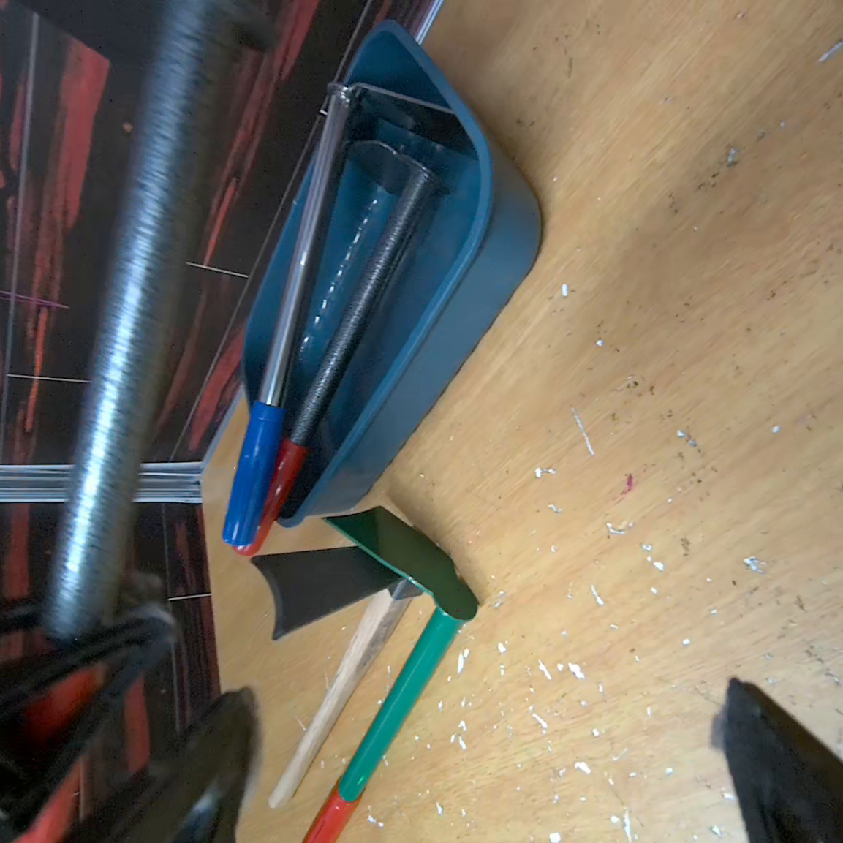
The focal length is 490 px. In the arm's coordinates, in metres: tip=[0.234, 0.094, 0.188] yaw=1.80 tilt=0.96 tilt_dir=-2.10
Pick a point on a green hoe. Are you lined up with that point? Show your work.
Green hoe: pixel (396, 721)
Going straight down, the gripper lands at: (776, 598)
Offset right in the picture ~ -0.276 m
Offset up in the picture ~ -0.125 m
Picture right, in the arm's axes = (cos(yaw), sin(yaw)) = (cos(1.80), sin(1.80)) = (-0.227, 0.974)
Picture up, in the arm's axes = (-sin(yaw), cos(yaw)) = (-0.974, -0.227)
Move = offset right * picture right + offset up * picture up = -0.276 * (-0.227, 0.974) + (-0.125) * (-0.974, -0.227) = (0.184, -0.240) m
New position = tip + move = (0.234, 0.094) + (0.184, -0.240) = (0.418, -0.146) m
Length of the move = sqrt(0.184**2 + (-0.240)**2) = 0.302 m
Lined up (within 0.02 m)? 0.302 >= 0.02, so no
